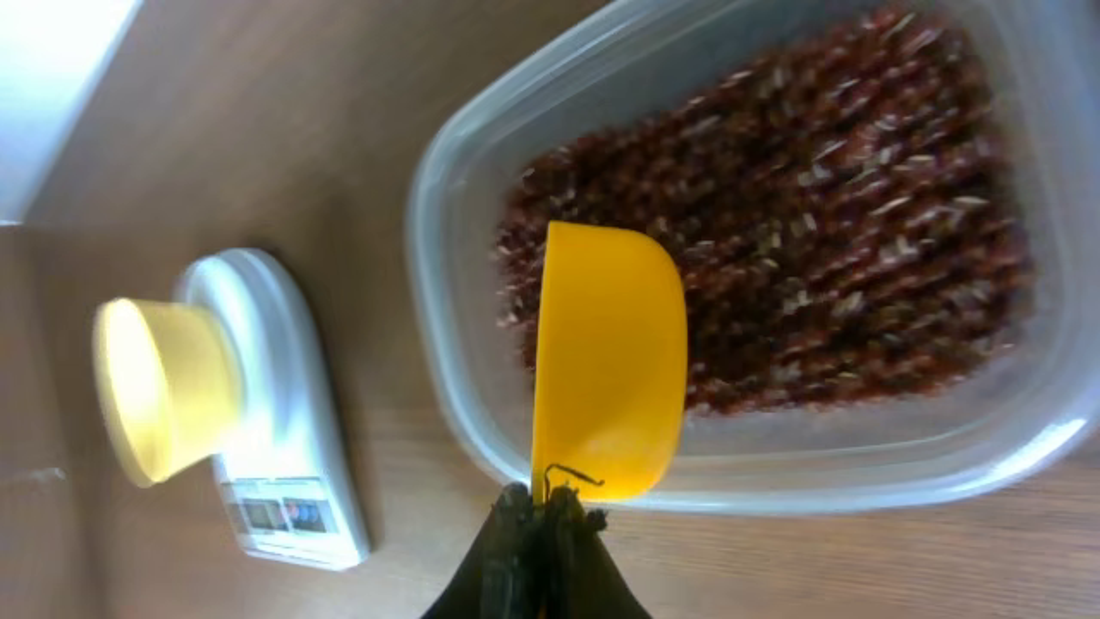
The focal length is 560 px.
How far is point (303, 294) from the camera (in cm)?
37.4
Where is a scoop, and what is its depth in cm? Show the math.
Position in the image: (612, 315)
Edge pixels: (536, 361), (686, 368)
Size in the image = sqrt((686 - 536)^2 + (368 - 361)^2) = 150 px
Physical size: about 3.2 cm
Distance = focal length * physical size / size in the image = 560 * 3.2 / 150 = 11.9 cm
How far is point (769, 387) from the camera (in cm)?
15.0
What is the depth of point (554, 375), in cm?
11.2
